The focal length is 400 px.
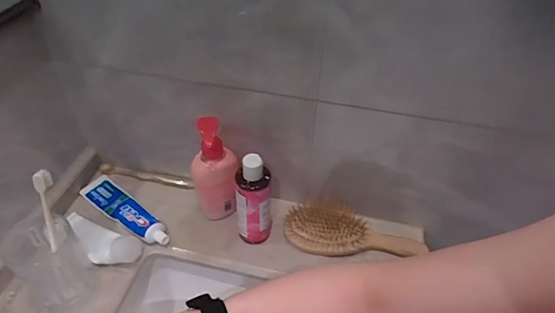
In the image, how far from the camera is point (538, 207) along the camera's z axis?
549 mm

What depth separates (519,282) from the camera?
239mm

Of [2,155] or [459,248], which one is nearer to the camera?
[459,248]

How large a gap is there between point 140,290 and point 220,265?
171 millimetres

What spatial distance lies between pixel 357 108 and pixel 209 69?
20.7cm

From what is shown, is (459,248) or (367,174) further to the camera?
(367,174)

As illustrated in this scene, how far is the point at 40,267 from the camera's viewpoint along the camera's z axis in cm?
49.4

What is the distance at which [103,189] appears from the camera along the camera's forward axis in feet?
2.30

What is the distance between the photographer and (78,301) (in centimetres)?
54.2

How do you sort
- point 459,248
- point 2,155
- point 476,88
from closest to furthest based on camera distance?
point 459,248 < point 476,88 < point 2,155

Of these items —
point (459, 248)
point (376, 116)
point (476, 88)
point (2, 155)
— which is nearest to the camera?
point (459, 248)

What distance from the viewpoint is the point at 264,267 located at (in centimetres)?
59.8

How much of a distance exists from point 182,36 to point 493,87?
38.7cm

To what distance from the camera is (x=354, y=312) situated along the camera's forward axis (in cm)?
33.2

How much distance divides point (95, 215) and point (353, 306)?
50.0 cm

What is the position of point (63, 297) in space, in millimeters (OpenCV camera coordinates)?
(-278, 183, 516)

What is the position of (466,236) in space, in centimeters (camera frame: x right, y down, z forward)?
(29.2, 12.3, 61.3)

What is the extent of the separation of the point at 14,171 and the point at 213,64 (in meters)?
0.34

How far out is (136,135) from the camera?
2.211ft

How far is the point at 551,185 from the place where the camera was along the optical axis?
52.5cm

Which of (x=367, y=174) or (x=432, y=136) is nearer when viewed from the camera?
(x=432, y=136)

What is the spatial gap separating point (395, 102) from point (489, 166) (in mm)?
164

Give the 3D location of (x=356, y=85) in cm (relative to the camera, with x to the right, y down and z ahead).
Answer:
(10.7, -9.6, 53.7)
